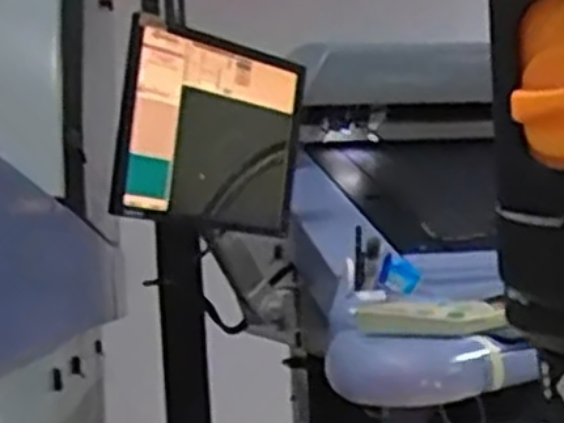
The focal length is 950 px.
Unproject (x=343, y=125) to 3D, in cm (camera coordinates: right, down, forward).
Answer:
(13.7, -19.2, 211.9)

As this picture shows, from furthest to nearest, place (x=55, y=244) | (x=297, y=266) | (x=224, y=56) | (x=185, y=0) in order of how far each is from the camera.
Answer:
(x=185, y=0)
(x=297, y=266)
(x=224, y=56)
(x=55, y=244)

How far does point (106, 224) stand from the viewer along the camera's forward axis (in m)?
1.83

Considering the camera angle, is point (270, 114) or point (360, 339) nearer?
point (360, 339)

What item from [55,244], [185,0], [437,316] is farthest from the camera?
[185,0]

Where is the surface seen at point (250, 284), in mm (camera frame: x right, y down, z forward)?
(-56, 130, 1679)

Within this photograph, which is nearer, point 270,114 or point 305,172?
point 270,114

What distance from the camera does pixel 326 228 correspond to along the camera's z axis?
67.45 inches

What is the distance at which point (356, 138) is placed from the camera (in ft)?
7.11

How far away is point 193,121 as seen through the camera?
59.19 inches

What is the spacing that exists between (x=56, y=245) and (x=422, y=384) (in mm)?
588

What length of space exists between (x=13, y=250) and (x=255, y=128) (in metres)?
0.54

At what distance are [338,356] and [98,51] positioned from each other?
1.10m

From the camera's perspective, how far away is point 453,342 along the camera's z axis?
1126 mm

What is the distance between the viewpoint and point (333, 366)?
47.93 inches

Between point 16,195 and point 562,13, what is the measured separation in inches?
44.24

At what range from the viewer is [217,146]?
154.3 cm

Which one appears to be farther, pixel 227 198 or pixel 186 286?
pixel 186 286

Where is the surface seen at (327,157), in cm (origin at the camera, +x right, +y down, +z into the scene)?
(10.2, -12.0, 212.7)

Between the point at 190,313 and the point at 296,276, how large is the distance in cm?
44.4

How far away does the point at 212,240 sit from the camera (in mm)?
1545

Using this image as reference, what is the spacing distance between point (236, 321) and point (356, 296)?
47.4 cm

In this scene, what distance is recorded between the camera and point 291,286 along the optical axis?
5.840ft
